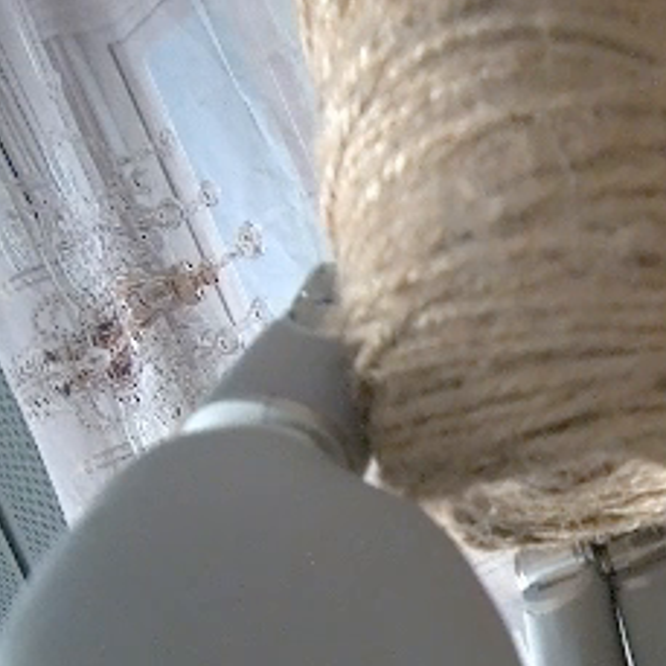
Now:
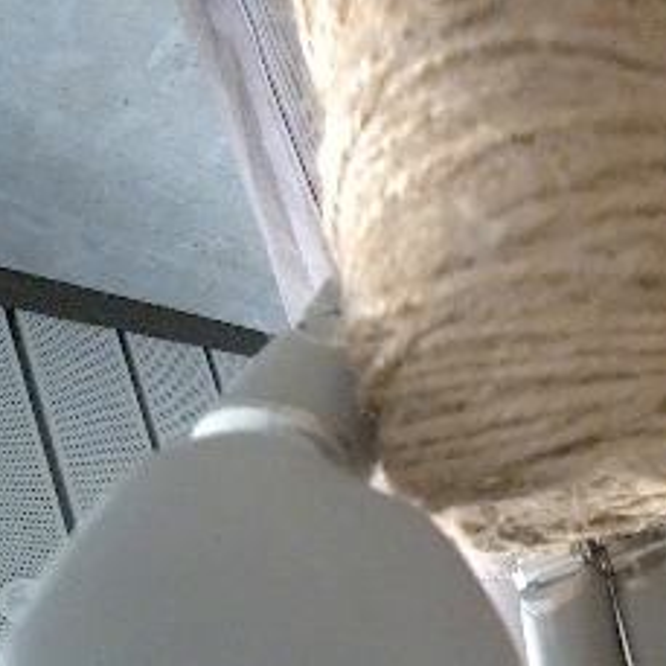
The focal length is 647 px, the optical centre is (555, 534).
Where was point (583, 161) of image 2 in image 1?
moved
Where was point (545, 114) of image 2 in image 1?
moved
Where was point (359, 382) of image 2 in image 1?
moved
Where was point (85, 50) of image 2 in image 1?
out of view
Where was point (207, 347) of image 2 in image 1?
out of view
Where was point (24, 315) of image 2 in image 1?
out of view
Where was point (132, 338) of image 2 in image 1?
out of view
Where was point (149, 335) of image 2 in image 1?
out of view
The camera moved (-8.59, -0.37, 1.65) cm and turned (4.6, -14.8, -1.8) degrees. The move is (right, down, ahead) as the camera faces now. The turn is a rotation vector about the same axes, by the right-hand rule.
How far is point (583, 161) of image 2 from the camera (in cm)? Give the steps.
Same point in image 1: it moved, so can't triangulate
Estimated depth: about 7.5 cm
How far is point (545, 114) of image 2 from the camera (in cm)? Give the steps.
Same point in image 1: it moved, so can't triangulate
Estimated depth: about 7.5 cm
